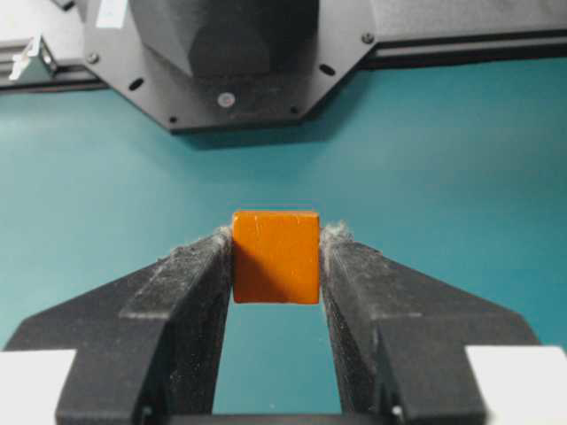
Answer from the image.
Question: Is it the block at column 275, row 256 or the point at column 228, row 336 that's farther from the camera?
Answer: The point at column 228, row 336.

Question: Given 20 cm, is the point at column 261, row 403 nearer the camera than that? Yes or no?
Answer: No.

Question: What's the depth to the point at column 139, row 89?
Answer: Around 37.4 cm.

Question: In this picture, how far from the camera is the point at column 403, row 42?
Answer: Around 39.3 cm.

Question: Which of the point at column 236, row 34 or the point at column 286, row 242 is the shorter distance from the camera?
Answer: The point at column 286, row 242.

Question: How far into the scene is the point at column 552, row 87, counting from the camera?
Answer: Around 39.1 cm.

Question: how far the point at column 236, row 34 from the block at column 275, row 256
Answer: Around 21.9 cm.

